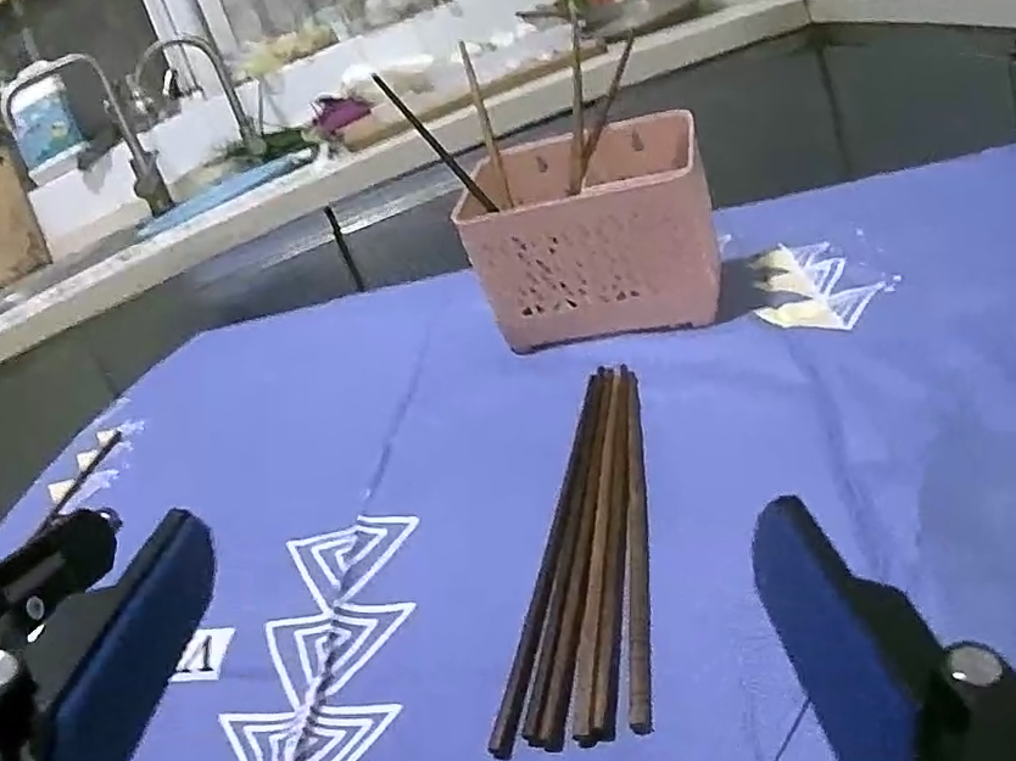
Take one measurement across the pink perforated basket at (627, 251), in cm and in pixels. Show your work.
True span ≈ 16.2 cm
Edges: (471, 265), (710, 212)
Span in pixels = sqrt((710 - 471)^2 + (265 - 212)^2) = 245 px
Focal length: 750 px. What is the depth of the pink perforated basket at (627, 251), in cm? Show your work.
Distance = focal length * true span / span in pixels = 750 * 16.2 / 245 = 49.6 cm
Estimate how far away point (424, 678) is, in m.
0.306
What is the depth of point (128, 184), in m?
1.353
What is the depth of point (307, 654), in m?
0.340
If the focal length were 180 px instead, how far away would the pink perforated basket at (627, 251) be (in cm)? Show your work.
Distance = focal length * true span / span in pixels = 180 * 16.2 / 245 = 11.9 cm
